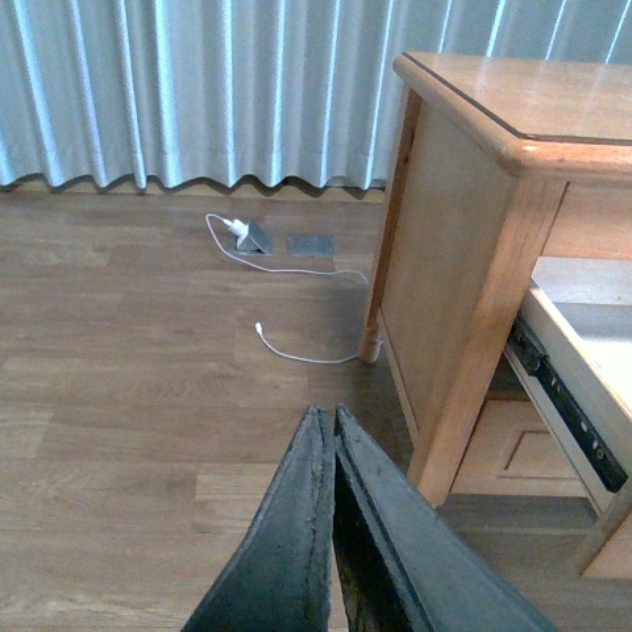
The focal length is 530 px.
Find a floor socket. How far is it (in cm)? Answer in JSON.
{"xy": [311, 242], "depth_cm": 145.2}
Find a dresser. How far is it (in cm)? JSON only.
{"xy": [466, 263], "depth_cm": 48.0}
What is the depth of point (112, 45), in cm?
143.7
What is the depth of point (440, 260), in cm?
56.1
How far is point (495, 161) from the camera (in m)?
0.381
